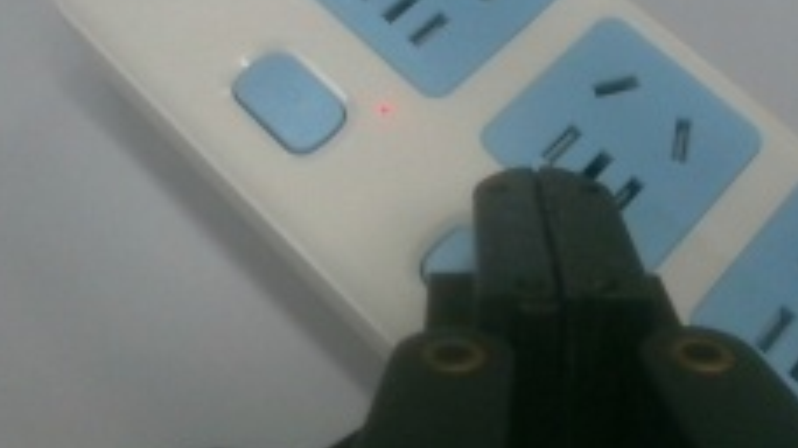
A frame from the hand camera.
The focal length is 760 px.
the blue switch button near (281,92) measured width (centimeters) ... 1.1
